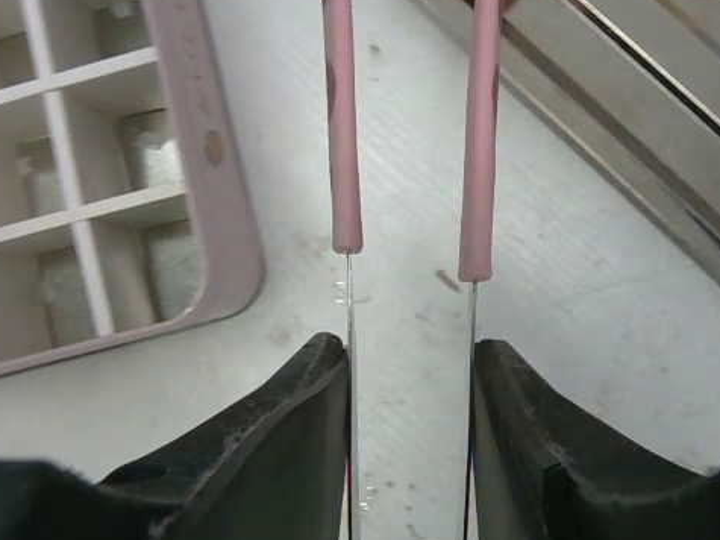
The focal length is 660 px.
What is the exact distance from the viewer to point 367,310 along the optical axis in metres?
0.266

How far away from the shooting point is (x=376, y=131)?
266 millimetres

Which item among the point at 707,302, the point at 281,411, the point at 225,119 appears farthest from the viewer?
the point at 225,119

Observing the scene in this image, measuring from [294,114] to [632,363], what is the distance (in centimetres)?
16.8

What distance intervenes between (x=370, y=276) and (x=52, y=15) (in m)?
0.149

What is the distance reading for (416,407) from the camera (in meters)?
0.263

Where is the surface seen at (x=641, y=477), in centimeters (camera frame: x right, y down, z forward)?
(3.0, 2.2, 6.7)

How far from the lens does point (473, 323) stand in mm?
257

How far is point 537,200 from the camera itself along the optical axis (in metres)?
0.255

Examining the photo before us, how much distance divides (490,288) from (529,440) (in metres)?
0.177

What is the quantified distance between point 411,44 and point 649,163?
0.345ft

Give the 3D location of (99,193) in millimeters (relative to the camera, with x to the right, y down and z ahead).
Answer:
(-95, -28, 251)

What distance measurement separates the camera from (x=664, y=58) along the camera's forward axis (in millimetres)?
246

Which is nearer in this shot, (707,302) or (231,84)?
(707,302)

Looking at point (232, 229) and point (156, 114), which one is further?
point (156, 114)

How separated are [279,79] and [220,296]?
97mm

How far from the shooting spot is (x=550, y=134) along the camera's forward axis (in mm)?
254

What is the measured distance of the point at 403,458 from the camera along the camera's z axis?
0.864 ft

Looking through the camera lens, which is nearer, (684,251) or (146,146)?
(684,251)

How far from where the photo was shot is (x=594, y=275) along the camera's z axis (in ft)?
0.822

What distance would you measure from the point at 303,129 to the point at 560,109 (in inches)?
4.02

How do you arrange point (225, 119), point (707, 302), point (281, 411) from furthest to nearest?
point (225, 119) → point (707, 302) → point (281, 411)

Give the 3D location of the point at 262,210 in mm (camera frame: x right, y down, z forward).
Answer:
(-39, -24, 274)
